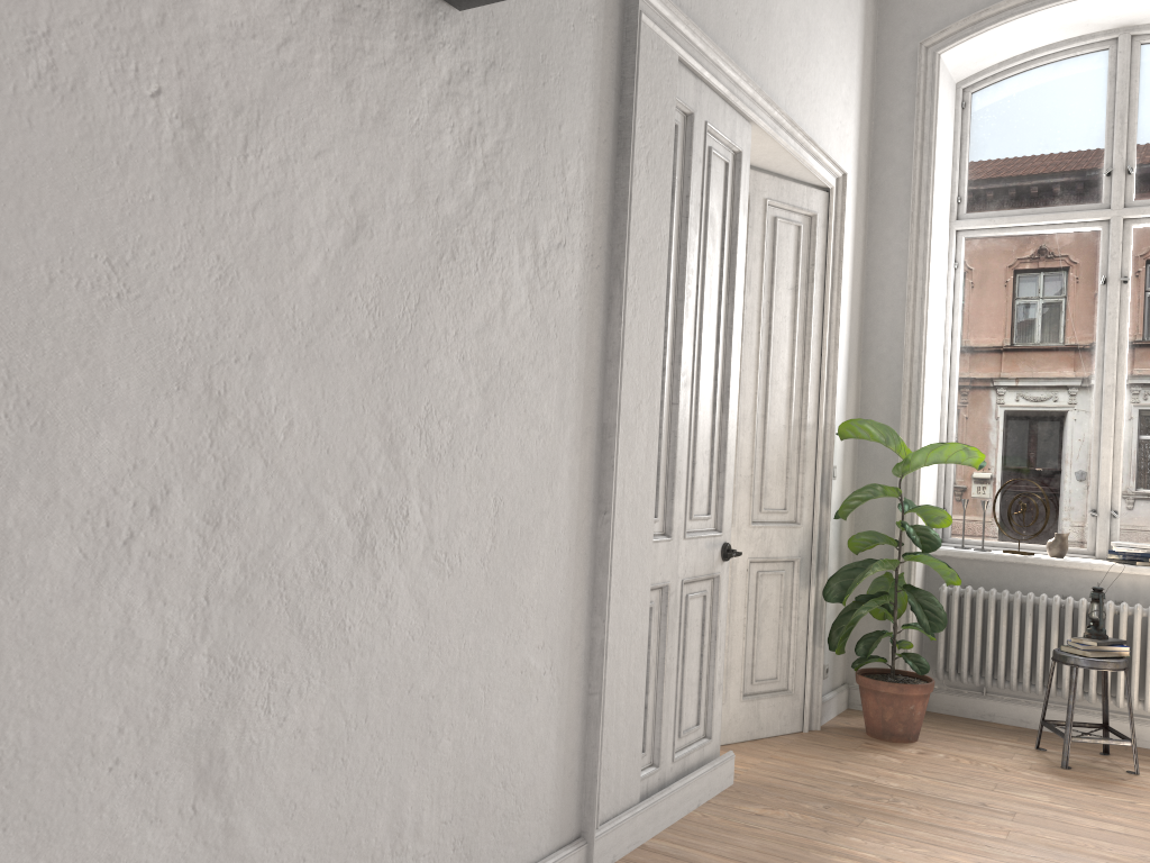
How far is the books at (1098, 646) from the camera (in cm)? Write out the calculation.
Opposite edges: (1066, 641), (1128, 646)
Physical size ~ 30.3 cm
Size in the image = sqrt((1128 - 1066)**2 + (646 - 641)**2) = 62 px
Focal length ~ 1000 px
Depth = focal length * physical size / size in the image = 1000 * 30.3 / 62 = 488.7 cm
